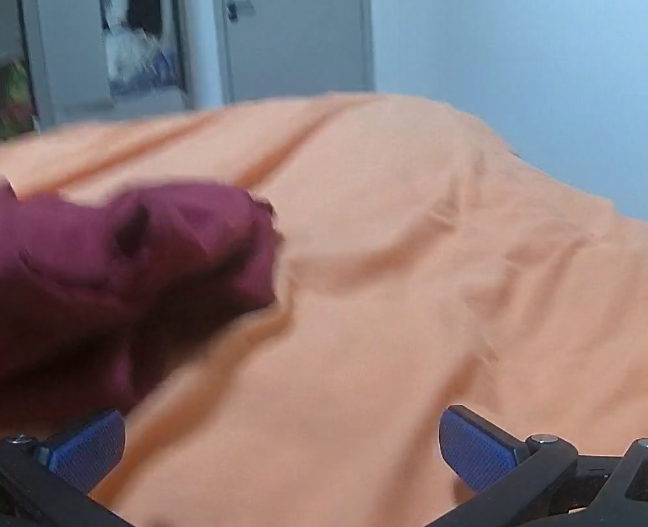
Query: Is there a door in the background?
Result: Yes, there is a door in the background.
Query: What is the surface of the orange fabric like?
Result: The orange fabric is wrinkled, with soft folds.
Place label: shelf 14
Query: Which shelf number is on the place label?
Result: The place label says shelf 14.
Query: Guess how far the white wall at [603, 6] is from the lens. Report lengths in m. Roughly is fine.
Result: Roughly 1.4 meters from the viewpoint.
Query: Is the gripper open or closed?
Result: The gripper is open.
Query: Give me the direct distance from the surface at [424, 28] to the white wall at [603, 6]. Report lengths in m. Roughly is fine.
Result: Approximately 1.6 meters.
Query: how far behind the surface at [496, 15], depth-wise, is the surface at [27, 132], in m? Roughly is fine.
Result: Close to 0.6 meters.
